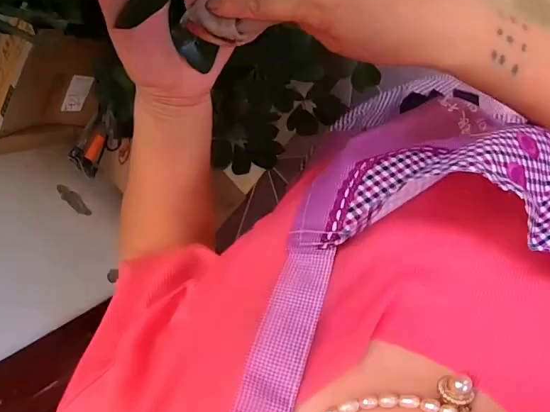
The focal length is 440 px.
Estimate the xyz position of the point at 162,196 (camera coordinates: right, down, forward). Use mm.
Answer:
(-88, -5, 335)

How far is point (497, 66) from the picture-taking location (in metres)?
0.213

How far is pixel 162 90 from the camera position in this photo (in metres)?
0.297

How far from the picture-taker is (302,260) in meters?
0.211

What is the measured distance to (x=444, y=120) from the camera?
0.993ft

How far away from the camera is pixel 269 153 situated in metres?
0.771

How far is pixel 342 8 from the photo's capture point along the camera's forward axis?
0.700ft

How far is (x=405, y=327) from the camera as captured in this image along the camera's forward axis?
0.189 meters

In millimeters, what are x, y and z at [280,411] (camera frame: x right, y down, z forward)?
(-1, 86, 167)

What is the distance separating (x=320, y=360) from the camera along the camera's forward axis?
0.598 feet

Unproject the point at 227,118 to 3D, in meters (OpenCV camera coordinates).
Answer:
(-0.075, -0.133, 0.671)

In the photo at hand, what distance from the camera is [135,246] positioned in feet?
1.184
